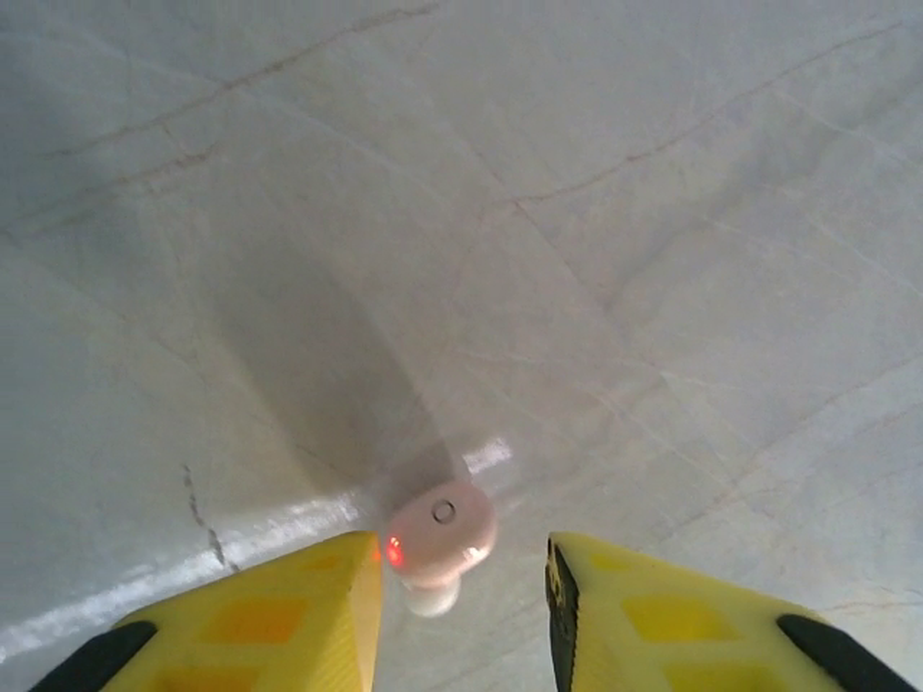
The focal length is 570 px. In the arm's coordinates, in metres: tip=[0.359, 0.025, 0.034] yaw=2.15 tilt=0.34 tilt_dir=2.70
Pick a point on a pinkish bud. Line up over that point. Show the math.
Pinkish bud: pixel (440, 537)
Going straight down, the gripper lands at: (438, 511)
Gap right in the image ≈ -0.001 m
Gap up in the image ≈ -0.004 m
Image right, in the arm's axes = (cos(yaw), sin(yaw)) = (cos(2.15), sin(2.15)) = (-0.547, 0.837)
Image up, in the arm's axes = (-sin(yaw), cos(yaw)) = (-0.837, -0.547)
Move = gap right * image right + gap up * image up = -0.001 * (-0.547, 0.837) + (-0.004) * (-0.837, -0.547) = (0.004, 0.001) m
Target = tip + move = (0.359, 0.025) + (0.004, 0.001) = (0.363, 0.026) m
Length of the move = sqrt(0.004^2 + 0.001^2) = 0.004 m
Lined up before the move (within 0.02 m)? 0.004 < 0.02, so yes
